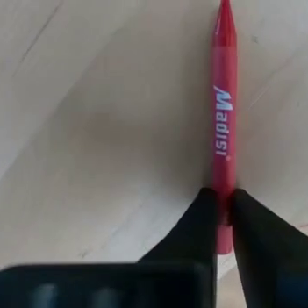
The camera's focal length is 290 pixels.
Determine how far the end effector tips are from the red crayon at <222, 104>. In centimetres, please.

The separation between the fingertips and the red crayon at <222, 104> measures 4.0cm.

